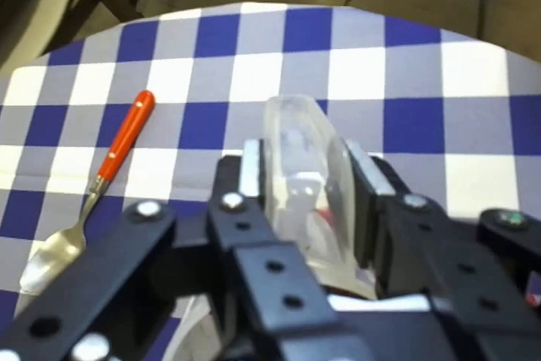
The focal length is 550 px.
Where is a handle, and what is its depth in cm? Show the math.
Pixel: (144, 102)
Edge pixels: (103, 178), (150, 91)
Apparent size = sqrt((150 - 103)**2 + (178 - 91)**2) = 99 px
Real size ~ 9.0 cm
Distance = focal length * real size / apparent size = 550 * 9.0 / 99 = 50.0 cm
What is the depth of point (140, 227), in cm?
11.5
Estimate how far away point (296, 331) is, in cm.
8.2
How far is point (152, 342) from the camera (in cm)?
11.4
